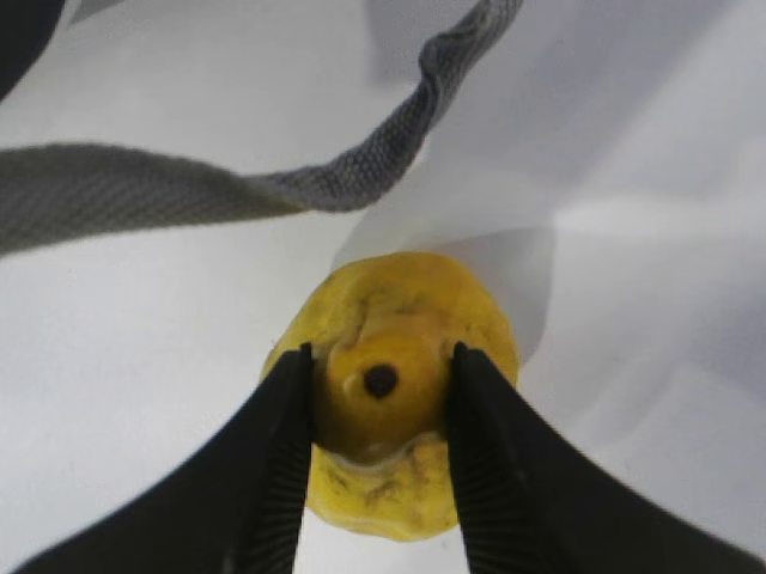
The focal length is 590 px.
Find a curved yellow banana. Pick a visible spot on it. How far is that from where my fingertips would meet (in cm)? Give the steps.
Where the fingertips would meet: at (380, 388), depth ~ 12.1 cm
Curved yellow banana: at (384, 323), depth ~ 11.2 cm
Forward = object depth - fingertip depth = 11.2 - 12.1 = -0.9 cm
Right of the fingertips ~ 0.1 cm
Down from the fingertips ~ -1.4 cm
Straight-line distance = sqrt(forward**2 + right**2 + down**2) = sqrt((-0.9)**2 + 0.1**2 + (-1.4)**2) = 1.7 cm
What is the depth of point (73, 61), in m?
0.195
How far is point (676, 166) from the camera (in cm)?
17.7
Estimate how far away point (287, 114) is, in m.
0.187
